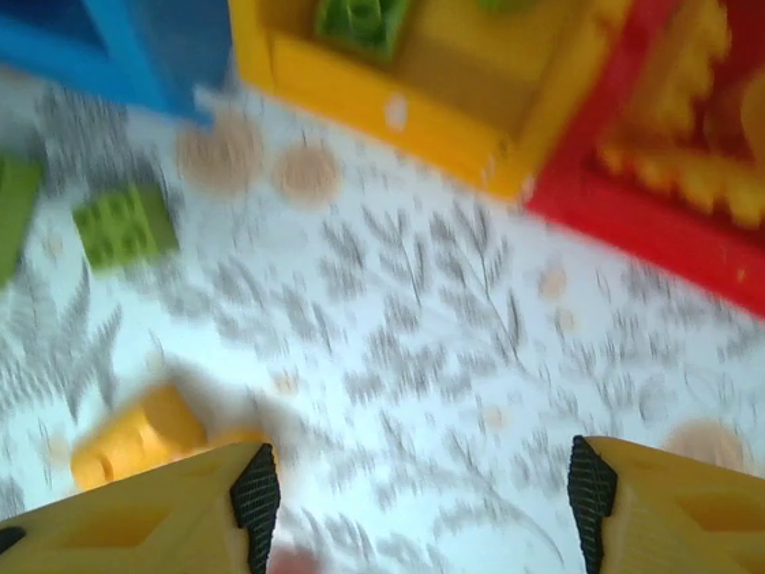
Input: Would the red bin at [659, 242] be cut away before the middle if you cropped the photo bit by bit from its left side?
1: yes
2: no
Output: 2
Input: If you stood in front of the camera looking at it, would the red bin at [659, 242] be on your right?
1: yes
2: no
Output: 2
